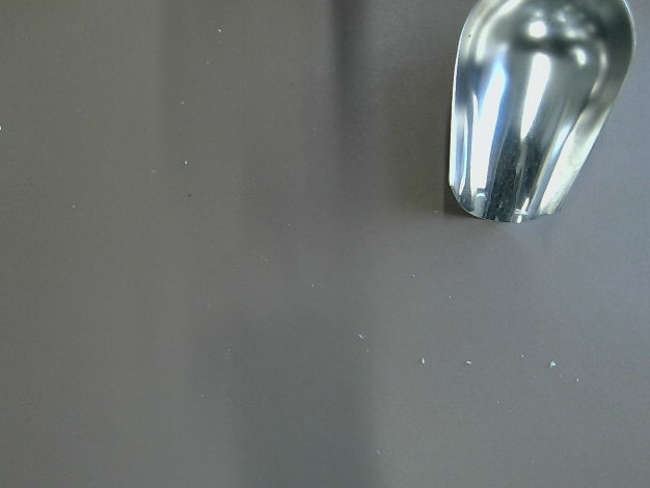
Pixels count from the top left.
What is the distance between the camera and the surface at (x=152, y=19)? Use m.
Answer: around 0.341 meters
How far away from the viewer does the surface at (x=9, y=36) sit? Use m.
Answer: around 0.351 meters
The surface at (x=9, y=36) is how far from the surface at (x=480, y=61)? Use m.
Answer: around 0.336 meters
